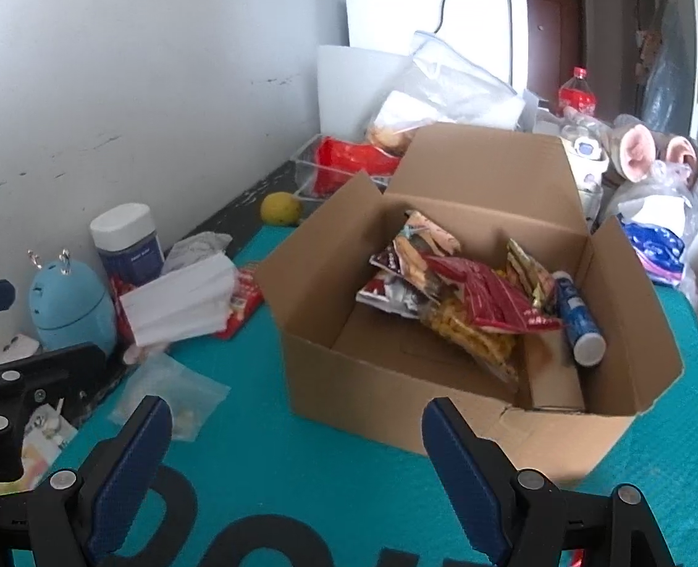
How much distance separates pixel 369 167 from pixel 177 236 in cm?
31.3

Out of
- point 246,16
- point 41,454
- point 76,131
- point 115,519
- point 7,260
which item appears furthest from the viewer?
point 246,16

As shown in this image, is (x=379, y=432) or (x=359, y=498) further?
(x=379, y=432)

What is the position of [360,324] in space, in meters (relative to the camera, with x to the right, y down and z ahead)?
(0.011, 0.038, 0.356)

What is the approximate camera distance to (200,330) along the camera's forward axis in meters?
0.330

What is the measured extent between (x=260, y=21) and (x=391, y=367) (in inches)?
28.77

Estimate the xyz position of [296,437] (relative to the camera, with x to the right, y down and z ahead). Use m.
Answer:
(-0.036, 0.113, 0.262)

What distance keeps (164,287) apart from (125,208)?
0.396 ft

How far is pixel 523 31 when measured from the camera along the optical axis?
78.7cm

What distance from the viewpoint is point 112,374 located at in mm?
307

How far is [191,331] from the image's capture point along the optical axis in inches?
12.80

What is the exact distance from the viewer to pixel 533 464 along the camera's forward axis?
212 millimetres

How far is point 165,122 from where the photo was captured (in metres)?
0.474

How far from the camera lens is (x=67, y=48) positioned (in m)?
0.281

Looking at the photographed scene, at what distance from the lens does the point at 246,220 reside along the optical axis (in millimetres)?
568

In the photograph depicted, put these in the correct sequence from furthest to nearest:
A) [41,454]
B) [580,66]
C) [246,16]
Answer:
[580,66] > [246,16] > [41,454]

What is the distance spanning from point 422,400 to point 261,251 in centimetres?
32.6

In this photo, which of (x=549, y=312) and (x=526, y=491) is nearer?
(x=526, y=491)

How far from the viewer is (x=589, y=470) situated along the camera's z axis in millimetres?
201

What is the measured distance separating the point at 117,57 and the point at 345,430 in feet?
1.642

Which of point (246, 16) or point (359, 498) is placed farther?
point (246, 16)

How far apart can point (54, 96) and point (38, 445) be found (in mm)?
365

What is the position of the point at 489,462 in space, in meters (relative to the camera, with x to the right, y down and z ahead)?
(0.036, 0.043, 0.081)
